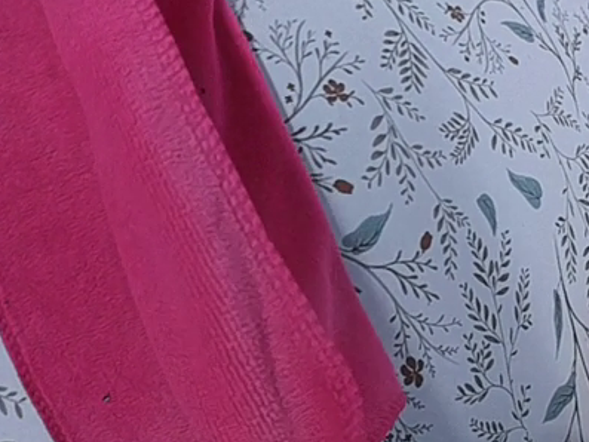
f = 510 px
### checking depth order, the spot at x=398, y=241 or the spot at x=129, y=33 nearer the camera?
The spot at x=129, y=33

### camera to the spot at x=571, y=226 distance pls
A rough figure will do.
29 cm

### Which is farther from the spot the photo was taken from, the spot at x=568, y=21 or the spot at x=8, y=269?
The spot at x=568, y=21

